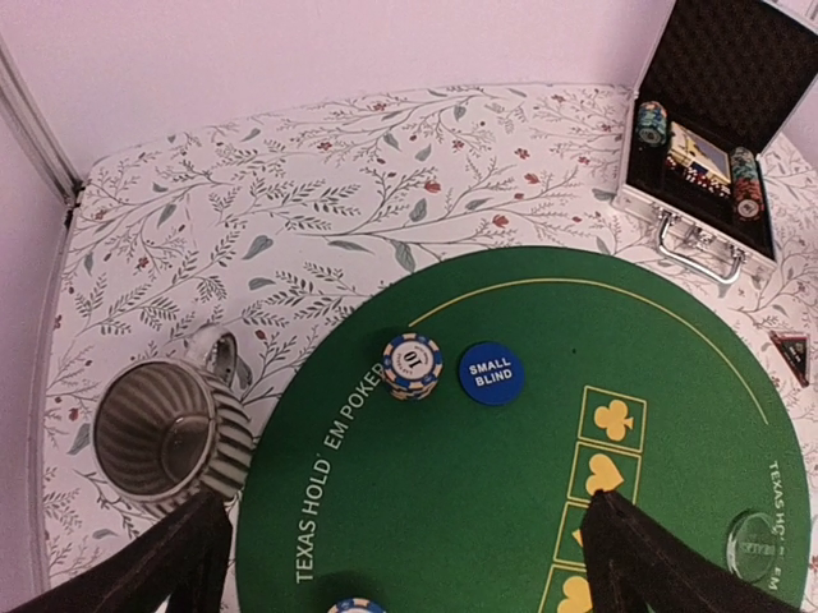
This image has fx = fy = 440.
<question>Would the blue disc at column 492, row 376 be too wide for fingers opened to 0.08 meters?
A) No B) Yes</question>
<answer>A) No</answer>
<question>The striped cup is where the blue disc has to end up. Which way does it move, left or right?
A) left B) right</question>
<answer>A) left</answer>
